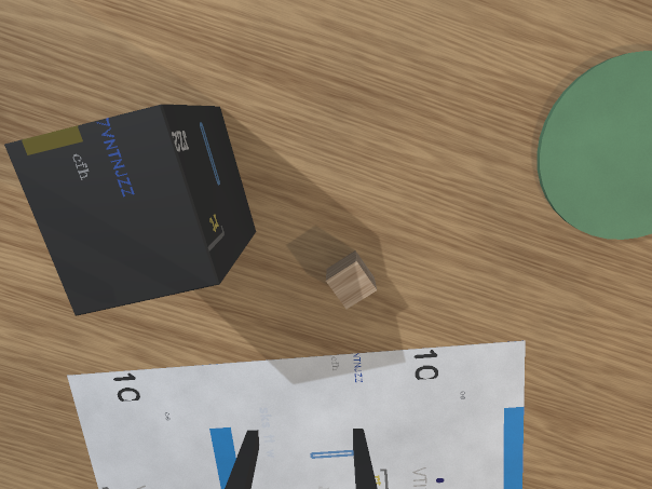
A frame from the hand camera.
> Find the distance between pixel (x=150, y=178) and the cube located at (x=351, y=280).
Looks like 124 millimetres.
> Estimate the camera's range to the cube located at (x=351, y=280).
I'd estimate 262 millimetres.
> Work out how far the coaster located at (x=632, y=145) is from the camera's viewpoint.
Estimated at 253 millimetres.
> Any idea how far the coaster located at (x=632, y=145) is from the box located at (x=137, y=204)?
About 255 millimetres, straight-line.
> Distance of pixel (x=150, y=178) from the lens?
181 millimetres, roughly.
> The box located at (x=137, y=204) is how far from the camera?
Roughly 184 millimetres.
> Let me check the distance from pixel (x=30, y=448) to pixel (x=366, y=69).
I get 335 millimetres.
> How far do you reckon pixel (x=243, y=64) is from pixel (x=258, y=479)?
Roughly 273 millimetres.
